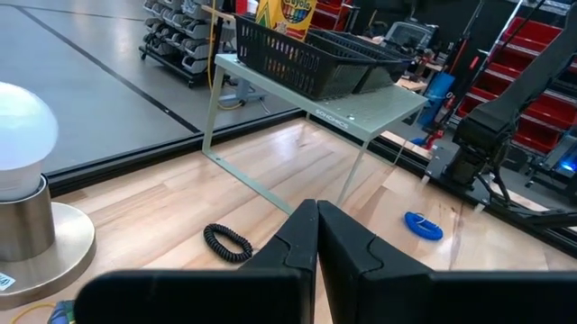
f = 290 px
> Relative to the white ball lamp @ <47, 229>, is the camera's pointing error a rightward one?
yes
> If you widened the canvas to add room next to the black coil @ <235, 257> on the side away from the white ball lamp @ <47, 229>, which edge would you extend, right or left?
right
